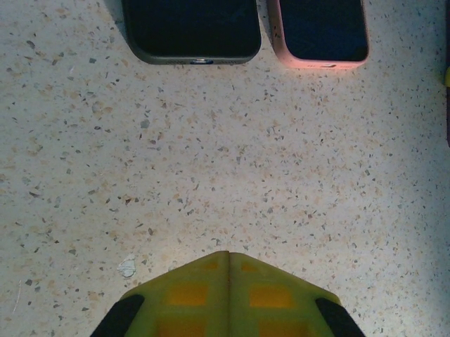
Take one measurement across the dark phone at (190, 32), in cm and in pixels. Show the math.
Actual size ≈ 7.4 cm
Edges: (126, 32), (260, 32)
Apparent size = 260 - 126 = 134 px
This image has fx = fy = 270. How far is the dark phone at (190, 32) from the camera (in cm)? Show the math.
Depth = focal length · actual size / apparent size = 270 · 7.4 / 134 = 14.9 cm
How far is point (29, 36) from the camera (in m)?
0.124
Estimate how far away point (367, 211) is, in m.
0.191
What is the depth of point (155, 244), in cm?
13.7
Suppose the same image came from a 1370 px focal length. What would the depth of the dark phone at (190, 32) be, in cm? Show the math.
Depth = focal length · actual size / apparent size = 1370 · 7.4 / 134 = 75.7 cm
